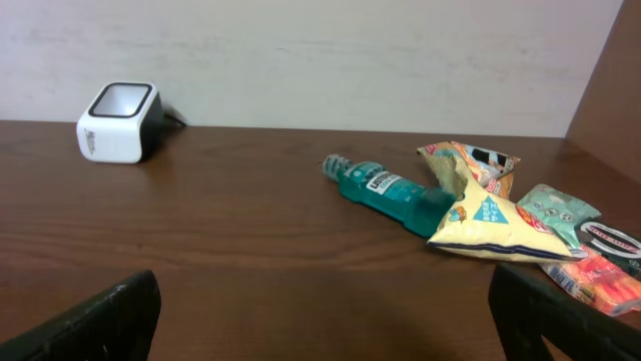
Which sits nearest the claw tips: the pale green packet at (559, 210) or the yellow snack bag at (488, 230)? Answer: yellow snack bag
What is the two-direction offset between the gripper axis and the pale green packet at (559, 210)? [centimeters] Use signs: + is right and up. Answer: [+28.1, -11.8]
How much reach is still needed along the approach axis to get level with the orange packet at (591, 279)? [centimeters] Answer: 16.7
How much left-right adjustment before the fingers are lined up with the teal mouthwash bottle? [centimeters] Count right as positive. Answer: +11.1
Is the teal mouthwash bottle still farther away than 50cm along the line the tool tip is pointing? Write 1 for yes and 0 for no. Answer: 0
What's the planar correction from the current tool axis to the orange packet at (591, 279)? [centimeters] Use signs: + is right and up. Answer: [+25.6, -14.0]
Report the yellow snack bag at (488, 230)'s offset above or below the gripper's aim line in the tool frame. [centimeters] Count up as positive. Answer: -10.3
